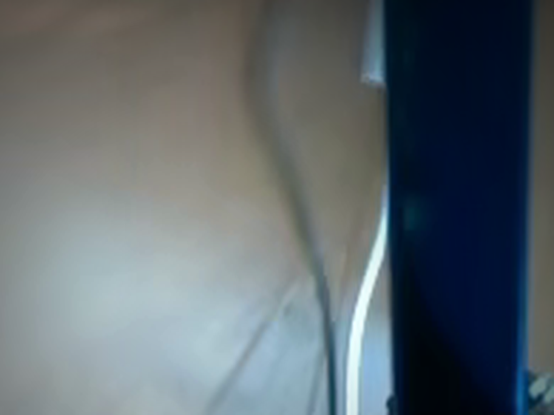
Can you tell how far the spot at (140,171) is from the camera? 13.7 inches
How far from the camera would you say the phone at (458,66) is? 2.3 inches
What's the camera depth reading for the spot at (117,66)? 12.5 inches
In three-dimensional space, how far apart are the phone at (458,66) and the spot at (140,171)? 11.6 inches
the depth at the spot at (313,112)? 18.7 inches
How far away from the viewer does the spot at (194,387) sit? 17.4 inches
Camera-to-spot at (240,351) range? 18.6 inches
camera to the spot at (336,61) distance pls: 19.0 inches
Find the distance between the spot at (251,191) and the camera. 17.2 inches
